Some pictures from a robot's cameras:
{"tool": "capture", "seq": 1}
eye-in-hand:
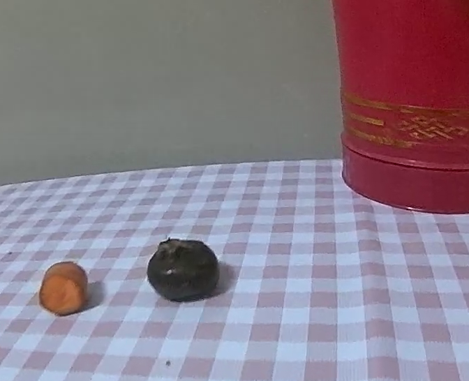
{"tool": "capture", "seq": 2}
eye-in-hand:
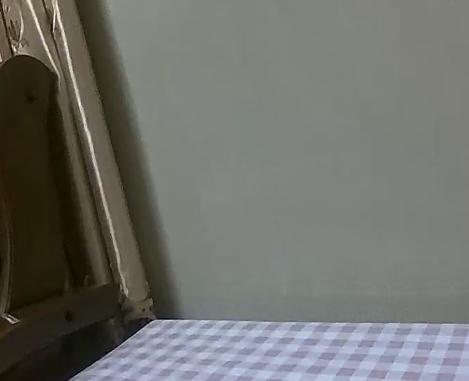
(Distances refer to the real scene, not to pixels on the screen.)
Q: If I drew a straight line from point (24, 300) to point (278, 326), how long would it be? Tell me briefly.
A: Around 314 mm.
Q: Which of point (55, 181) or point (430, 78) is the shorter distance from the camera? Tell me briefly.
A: Going with point (430, 78).
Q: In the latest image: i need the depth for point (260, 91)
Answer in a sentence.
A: The camera is 600 mm from point (260, 91).
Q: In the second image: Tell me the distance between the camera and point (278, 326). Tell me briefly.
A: About 558 mm.
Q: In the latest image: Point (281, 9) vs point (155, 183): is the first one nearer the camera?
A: Yep
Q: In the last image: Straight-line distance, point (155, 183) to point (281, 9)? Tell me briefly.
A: Looks like 291 mm.
